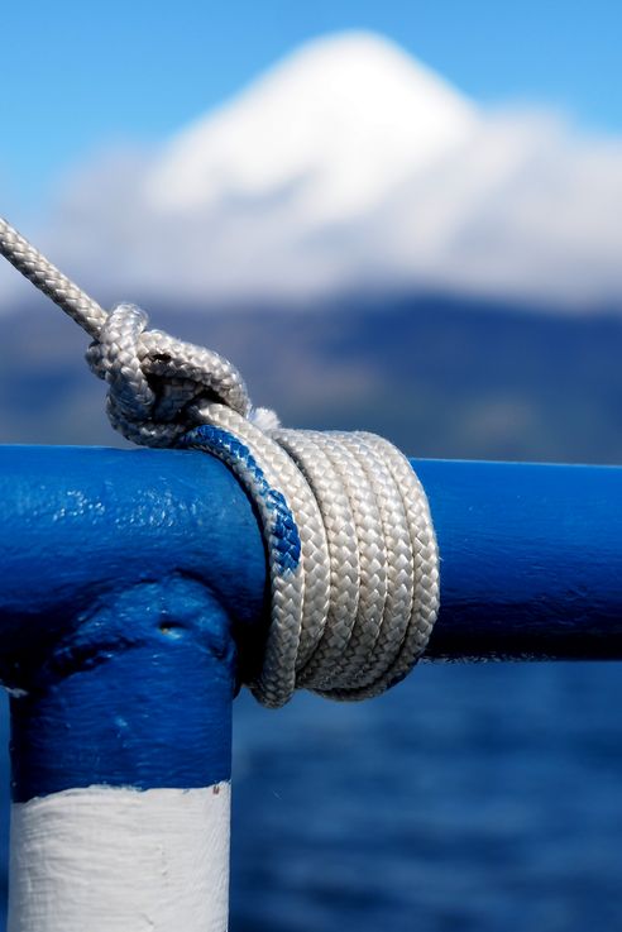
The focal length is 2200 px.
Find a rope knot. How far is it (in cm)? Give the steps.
Location: (158, 378)
Edges: (91, 343), (245, 416)
Size in the image = sqrt((245 - 91)^2 + (416 - 343)^2) = 170 px
True size ≈ 3.7 cm
Depth = focal length * true size / size in the image = 2200 * 3.7 / 170 = 47.9 cm
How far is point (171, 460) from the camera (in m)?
0.45
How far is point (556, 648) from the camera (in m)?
0.48
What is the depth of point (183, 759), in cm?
42.6
